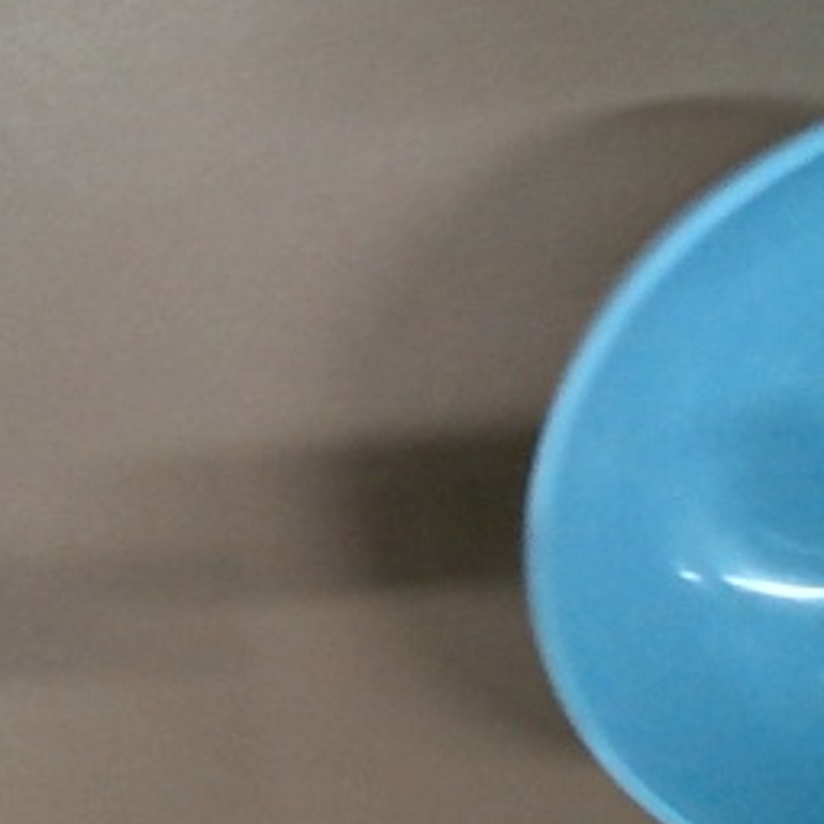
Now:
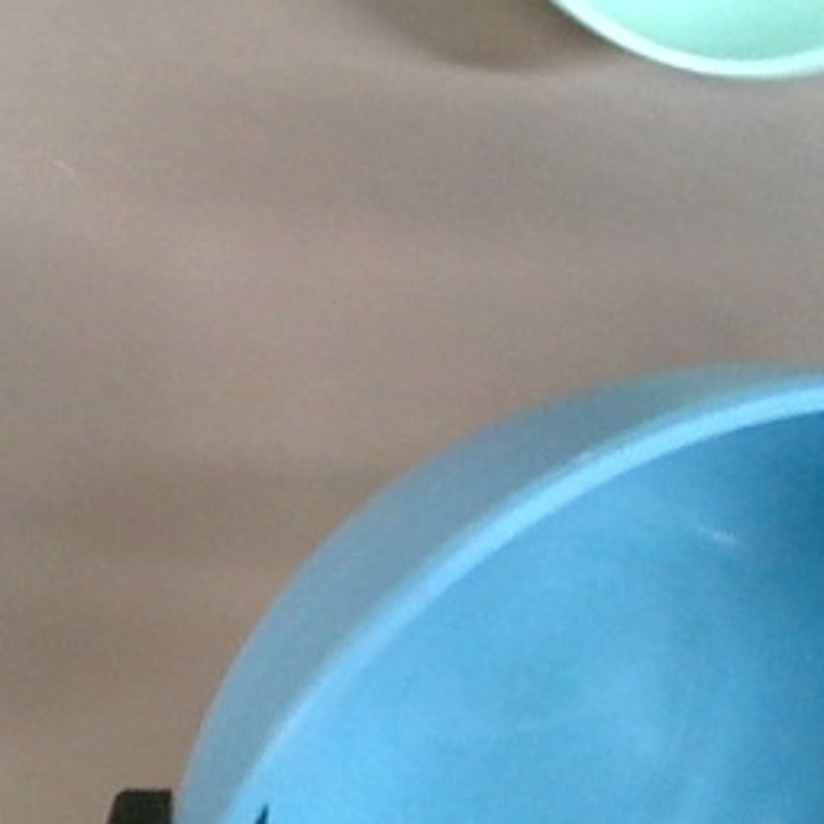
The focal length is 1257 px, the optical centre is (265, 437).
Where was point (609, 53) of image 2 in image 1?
out of view
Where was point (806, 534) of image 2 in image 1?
out of view
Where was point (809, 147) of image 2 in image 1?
out of view
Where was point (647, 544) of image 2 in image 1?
out of view
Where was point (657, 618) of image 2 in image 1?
out of view
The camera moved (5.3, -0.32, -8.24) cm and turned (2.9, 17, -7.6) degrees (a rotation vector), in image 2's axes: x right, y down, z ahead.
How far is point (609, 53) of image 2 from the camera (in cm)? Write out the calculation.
Same point in image 1: out of view, so can't triangulate
Depth by eye: about 31.5 cm
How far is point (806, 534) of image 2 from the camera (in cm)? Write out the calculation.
Same point in image 1: out of view, so can't triangulate
Depth by eye: about 16.4 cm
